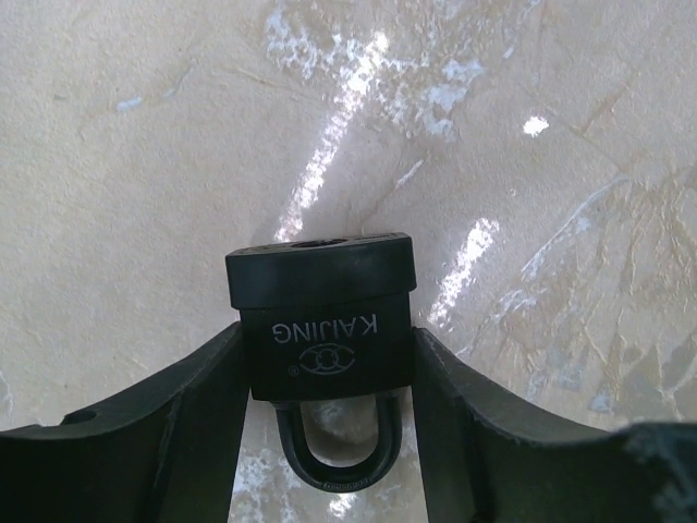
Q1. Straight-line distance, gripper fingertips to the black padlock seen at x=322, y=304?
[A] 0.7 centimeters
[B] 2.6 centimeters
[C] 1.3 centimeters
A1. B

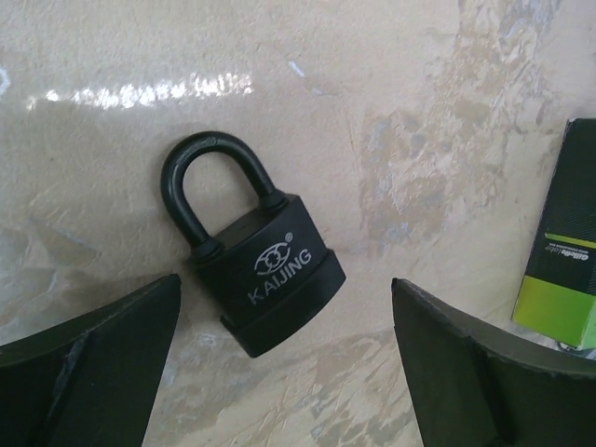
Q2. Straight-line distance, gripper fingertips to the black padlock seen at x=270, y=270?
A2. 0.9 centimeters

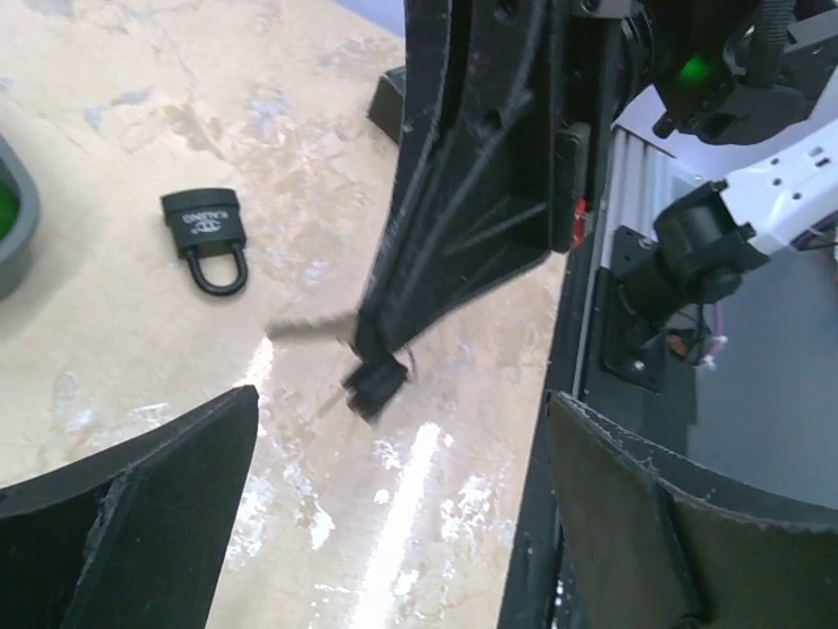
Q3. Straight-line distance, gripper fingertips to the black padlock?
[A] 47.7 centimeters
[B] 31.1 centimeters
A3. B

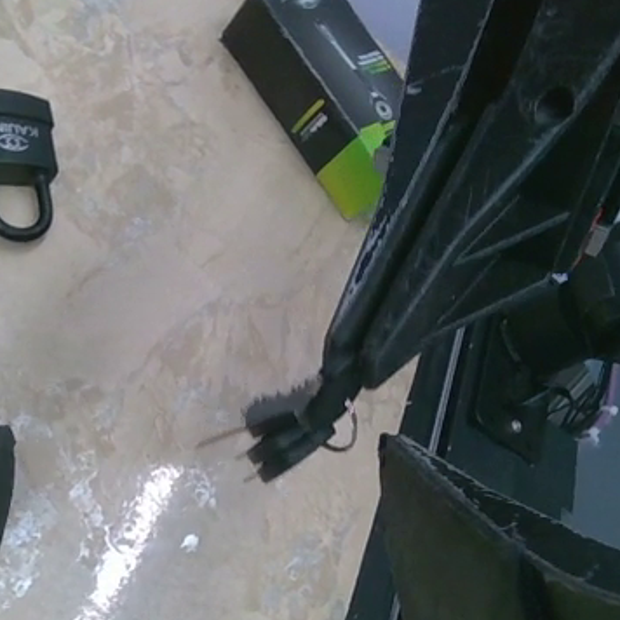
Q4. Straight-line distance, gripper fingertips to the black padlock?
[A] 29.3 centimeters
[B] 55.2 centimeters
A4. A

